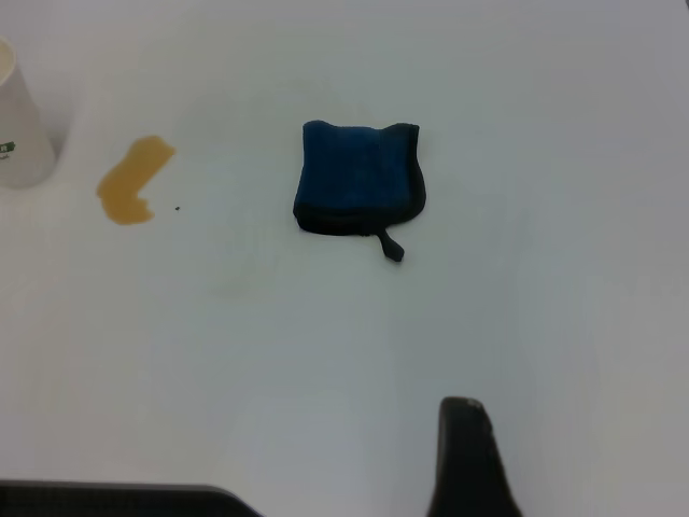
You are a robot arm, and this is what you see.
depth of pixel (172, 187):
609 mm
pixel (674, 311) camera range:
517 mm
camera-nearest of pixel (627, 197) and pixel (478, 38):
pixel (627, 197)
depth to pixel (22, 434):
485 mm
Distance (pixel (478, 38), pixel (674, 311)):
356 mm
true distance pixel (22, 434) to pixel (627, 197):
528 mm
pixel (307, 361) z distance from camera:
507 mm
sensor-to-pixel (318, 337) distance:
518 mm
